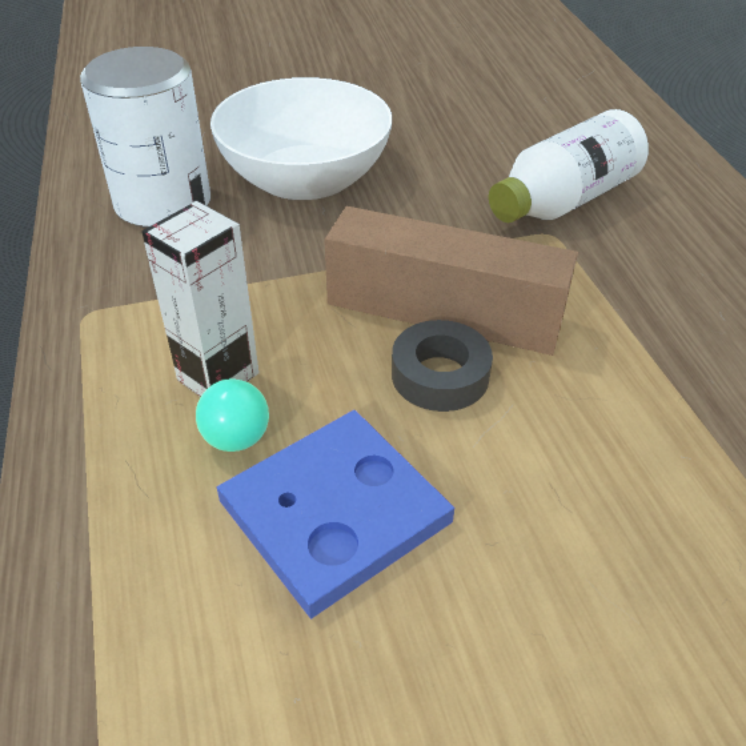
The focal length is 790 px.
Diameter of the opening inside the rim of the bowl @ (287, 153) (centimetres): 14 cm
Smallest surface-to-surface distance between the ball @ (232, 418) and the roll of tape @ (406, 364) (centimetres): 8 cm
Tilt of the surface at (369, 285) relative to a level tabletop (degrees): 90°
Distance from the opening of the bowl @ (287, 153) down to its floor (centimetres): 5 cm
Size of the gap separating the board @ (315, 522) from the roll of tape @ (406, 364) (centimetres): 4 cm
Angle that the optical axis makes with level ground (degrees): 45°
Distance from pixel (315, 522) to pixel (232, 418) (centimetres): 7 cm
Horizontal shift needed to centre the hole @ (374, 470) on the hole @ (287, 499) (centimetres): 5 cm
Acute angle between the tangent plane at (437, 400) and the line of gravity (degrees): 0°
